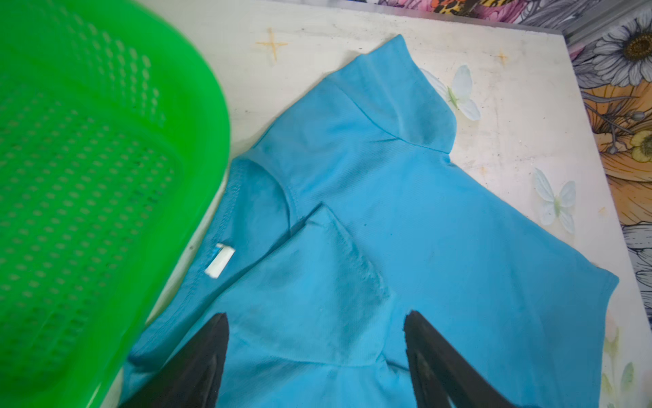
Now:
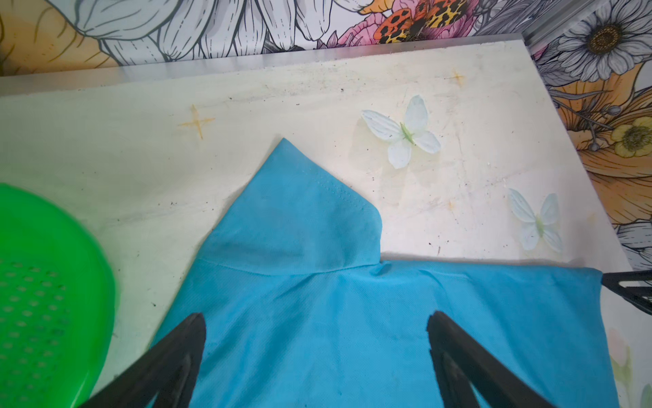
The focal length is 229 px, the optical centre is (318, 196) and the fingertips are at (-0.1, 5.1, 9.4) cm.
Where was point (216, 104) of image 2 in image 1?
[290, 31]
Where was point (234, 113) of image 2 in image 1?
[305, 43]
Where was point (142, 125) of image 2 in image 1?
[225, 36]
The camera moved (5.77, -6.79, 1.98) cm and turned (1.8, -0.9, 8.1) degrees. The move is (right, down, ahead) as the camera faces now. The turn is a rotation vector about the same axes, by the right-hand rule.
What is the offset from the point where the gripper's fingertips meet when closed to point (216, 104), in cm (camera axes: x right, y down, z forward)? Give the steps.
In image 1: (290, 31)
Lens distortion: small, but non-square pixels can throw off triangulation
Estimated depth: about 24.4 cm
Right of the camera: about -10.8 cm
Down from the camera: about -9.2 cm
From the fingertips = (right, down, depth) - fingertips = (-10.8, -9.2, 24.4) - (-0.1, 5.1, 9.4) = (-10.7, -14.3, 15.0) cm
Between the fingers? no
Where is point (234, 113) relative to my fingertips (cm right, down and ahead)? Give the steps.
In image 1: (305, 43)
Lens distortion: small, but non-square pixels can throw off triangulation
Estimated depth: about 24.7 cm
Right of the camera: about -9.0 cm
Down from the camera: about -8.3 cm
From the fingertips = (right, down, depth) - fingertips = (-9.0, -8.3, 24.7) - (-0.1, 5.1, 9.4) = (-8.9, -13.4, 15.3) cm
Between the fingers? no
